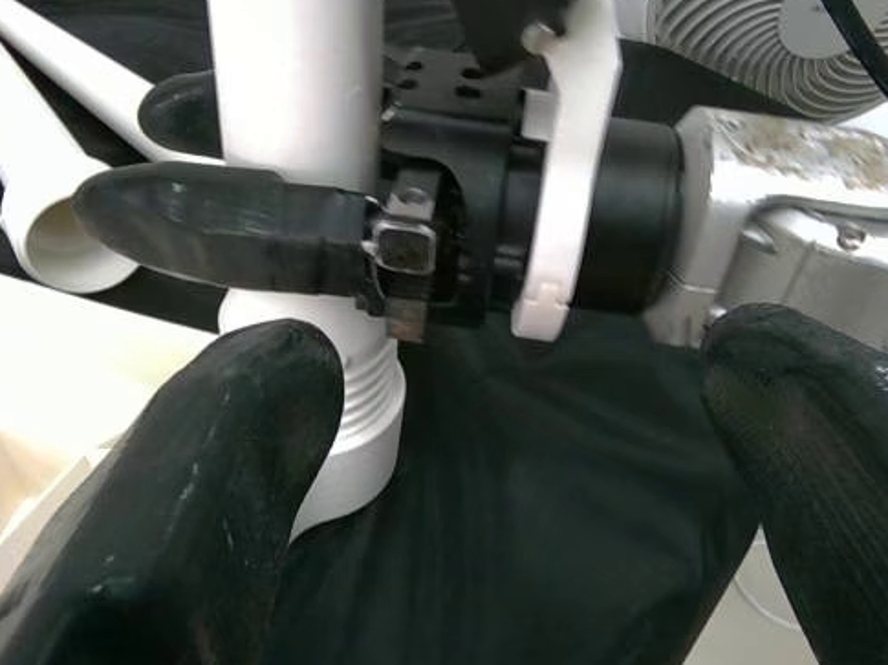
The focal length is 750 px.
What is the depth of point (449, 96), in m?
0.167
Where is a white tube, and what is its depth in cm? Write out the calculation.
Location: (103, 85)
Edges: (81, 102), (114, 63)
Apparent size = √((114 - 81)² + (102 - 63)²) = 51 px
True size ≈ 3.0 cm
Distance = focal length × true size / apparent size = 750 × 3.0 / 51 = 44.1 cm
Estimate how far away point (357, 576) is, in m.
0.241
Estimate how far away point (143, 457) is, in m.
0.064
